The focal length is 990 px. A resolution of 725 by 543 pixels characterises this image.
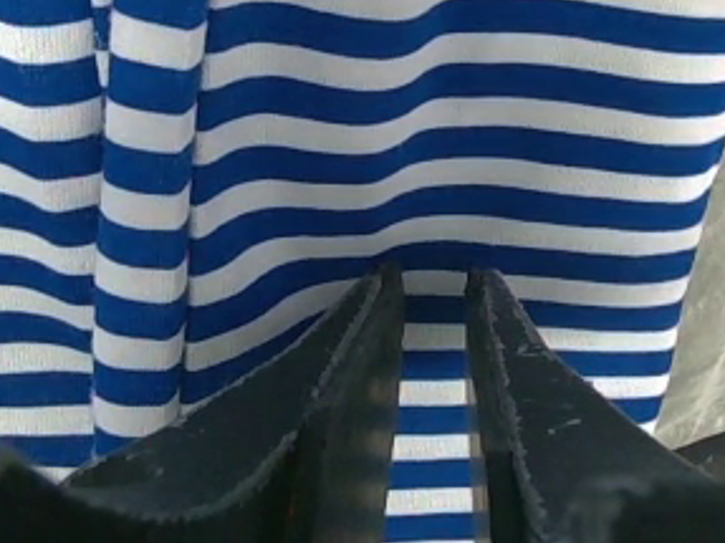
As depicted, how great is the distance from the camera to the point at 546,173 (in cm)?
14.0

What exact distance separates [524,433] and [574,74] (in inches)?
2.50

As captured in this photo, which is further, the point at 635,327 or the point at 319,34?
the point at 635,327

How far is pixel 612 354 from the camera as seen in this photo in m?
0.160

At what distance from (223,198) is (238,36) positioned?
23 millimetres

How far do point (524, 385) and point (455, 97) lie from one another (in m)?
0.049

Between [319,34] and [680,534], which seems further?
[319,34]

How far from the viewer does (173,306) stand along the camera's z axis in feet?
0.453

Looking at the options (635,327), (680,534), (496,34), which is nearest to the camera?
(680,534)

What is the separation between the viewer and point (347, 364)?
11.0cm

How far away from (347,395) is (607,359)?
0.070 m

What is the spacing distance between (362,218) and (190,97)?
31 millimetres

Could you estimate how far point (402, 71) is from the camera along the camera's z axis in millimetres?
129

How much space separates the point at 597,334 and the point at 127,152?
0.078 meters

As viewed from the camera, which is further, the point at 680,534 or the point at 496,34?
the point at 496,34

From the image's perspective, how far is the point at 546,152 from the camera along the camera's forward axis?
0.138 meters

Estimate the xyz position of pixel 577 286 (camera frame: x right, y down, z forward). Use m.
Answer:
(0.033, 0.002, 0.152)

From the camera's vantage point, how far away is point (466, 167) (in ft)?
0.456

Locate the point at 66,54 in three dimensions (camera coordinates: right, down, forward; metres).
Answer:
(-0.035, -0.026, 0.120)

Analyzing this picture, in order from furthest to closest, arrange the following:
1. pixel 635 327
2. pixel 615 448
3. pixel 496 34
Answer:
pixel 635 327 → pixel 496 34 → pixel 615 448

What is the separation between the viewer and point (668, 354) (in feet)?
0.526

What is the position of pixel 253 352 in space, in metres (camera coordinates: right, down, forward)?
(-0.011, 0.008, 0.109)

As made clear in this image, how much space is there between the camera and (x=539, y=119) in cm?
13.6
